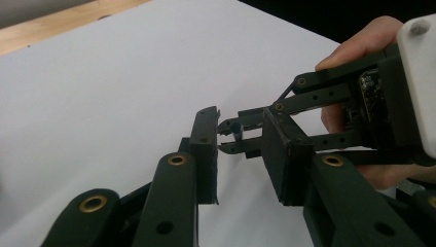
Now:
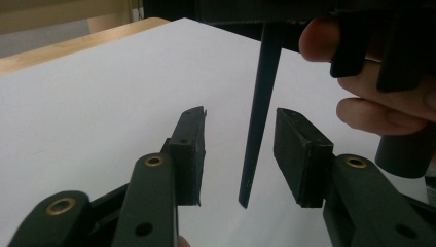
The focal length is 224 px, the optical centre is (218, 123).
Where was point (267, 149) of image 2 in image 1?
hidden
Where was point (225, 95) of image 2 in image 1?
[239, 72]
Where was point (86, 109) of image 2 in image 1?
[117, 80]
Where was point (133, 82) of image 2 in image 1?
[155, 55]
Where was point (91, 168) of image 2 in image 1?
[130, 133]
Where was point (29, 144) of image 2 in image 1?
[76, 111]
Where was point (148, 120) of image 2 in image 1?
[172, 94]
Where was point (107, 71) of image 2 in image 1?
[130, 42]
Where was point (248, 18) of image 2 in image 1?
moved
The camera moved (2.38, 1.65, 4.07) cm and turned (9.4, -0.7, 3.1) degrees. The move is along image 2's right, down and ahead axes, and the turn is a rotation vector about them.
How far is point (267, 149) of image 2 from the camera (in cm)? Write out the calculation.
Same point in image 1: hidden, so can't triangulate
Depth by eye ~ 24.6 cm
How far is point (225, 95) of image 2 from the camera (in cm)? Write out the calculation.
Same point in image 1: (239, 72)
Lens distortion: small
With the camera's turn undone = (239, 72) rotated by (-9.4, 0.7, -3.1) degrees = (239, 108)
Disparity in x = 239 - 225 = 14 px
Pixels from centre = 239 - 218 = 21 px
Depth = (focal length * move right - pixels from centre * move ahead) / disparity = (224 * 2.38 - 21 * 4.07) / 14 = (533.12 - 85.47) / 14 = 447.65 / 14 = 32.0 cm
